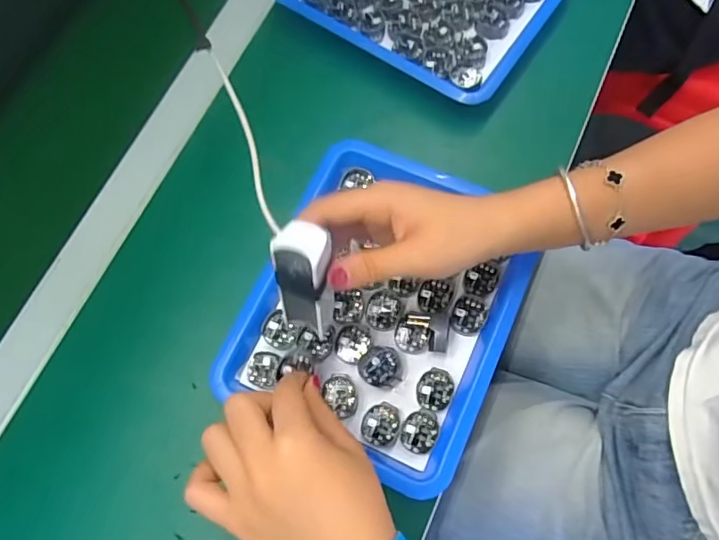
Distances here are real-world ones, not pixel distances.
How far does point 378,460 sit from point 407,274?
13.3 centimetres

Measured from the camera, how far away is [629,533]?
0.43 metres

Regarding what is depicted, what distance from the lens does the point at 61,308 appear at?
1.344 feet

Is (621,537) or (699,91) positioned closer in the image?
(621,537)

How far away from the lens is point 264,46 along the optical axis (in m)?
0.46

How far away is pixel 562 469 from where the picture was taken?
0.46m

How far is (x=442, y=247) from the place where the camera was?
0.30 metres

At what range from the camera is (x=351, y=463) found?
0.914 feet

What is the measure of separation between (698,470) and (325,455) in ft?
0.91

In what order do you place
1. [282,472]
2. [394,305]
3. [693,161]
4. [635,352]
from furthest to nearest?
[635,352]
[394,305]
[693,161]
[282,472]

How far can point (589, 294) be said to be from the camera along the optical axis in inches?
19.67

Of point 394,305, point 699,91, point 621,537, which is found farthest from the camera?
point 699,91

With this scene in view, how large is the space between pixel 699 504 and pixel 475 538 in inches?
7.24

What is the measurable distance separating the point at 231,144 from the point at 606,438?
1.334ft

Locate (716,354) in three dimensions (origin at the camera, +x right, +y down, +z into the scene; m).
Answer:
(0.262, 0.062, 0.392)

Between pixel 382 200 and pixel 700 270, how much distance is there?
0.35 meters

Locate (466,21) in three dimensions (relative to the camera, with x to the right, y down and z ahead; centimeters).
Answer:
(9.2, -21.3, 45.7)

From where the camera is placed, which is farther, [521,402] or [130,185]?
[521,402]

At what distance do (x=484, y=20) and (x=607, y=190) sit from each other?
0.713 ft

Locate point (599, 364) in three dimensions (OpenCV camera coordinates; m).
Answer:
(0.224, 0.089, 0.499)

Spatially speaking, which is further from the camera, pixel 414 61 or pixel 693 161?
pixel 414 61

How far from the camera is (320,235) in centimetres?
28.4

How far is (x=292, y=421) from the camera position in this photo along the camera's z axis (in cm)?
28.6
